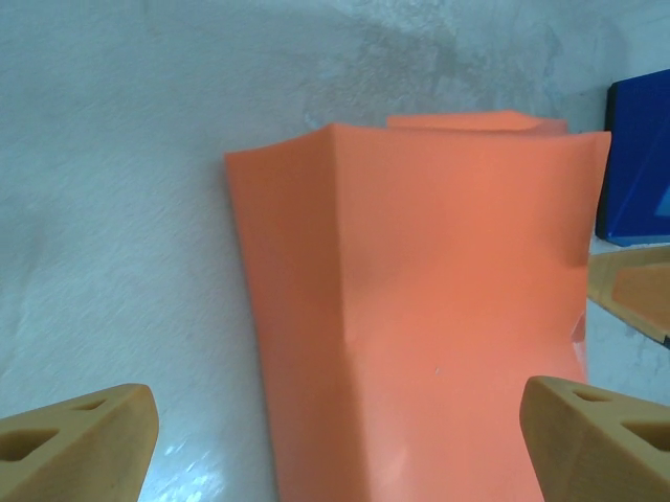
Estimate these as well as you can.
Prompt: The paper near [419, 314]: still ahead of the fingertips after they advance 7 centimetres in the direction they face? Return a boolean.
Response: false

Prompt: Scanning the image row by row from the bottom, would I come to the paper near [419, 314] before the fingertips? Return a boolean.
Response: false

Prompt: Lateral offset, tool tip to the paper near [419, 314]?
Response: 2.7 centimetres to the right

